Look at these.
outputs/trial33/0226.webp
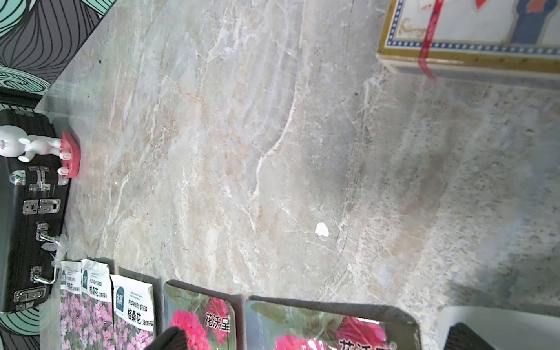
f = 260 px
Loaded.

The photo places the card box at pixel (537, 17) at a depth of 8 cm.
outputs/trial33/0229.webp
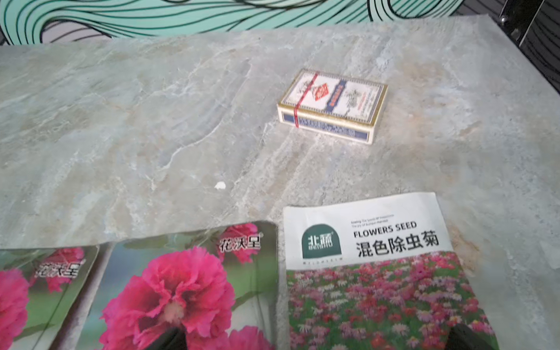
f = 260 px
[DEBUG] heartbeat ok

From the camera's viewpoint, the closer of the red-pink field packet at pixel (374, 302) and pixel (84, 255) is the red-pink field packet at pixel (374, 302).
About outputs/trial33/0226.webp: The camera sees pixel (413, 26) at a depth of 10 cm.
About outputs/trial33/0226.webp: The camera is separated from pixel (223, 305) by 19 cm.
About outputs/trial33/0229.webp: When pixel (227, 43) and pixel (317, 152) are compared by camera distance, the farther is pixel (227, 43).
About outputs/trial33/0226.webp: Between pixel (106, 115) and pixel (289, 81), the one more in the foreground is pixel (289, 81).
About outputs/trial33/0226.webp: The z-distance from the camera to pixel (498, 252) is 9 cm.
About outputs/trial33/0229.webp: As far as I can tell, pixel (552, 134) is 21 cm from the camera.
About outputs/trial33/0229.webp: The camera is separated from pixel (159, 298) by 17 cm.
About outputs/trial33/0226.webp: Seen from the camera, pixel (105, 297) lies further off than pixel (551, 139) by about 26 cm.
